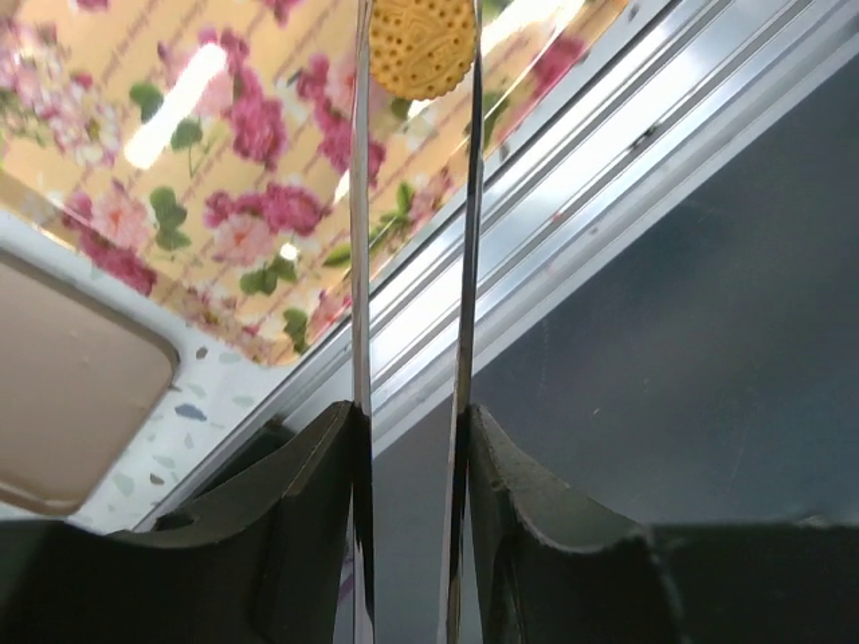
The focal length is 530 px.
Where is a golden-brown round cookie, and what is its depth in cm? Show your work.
Location: (422, 39)
Opposite edges: (371, 50), (474, 50)
Span in pixels = 474 - 371 = 103 px
Actual span ≈ 4.2 cm
Depth = focal length · actual span / span in pixels = 530 · 4.2 / 103 = 21.6 cm
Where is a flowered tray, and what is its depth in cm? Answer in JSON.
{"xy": [177, 130], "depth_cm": 26.3}
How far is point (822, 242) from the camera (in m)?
0.326
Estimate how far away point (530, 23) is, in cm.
25.4
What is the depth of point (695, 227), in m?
0.315
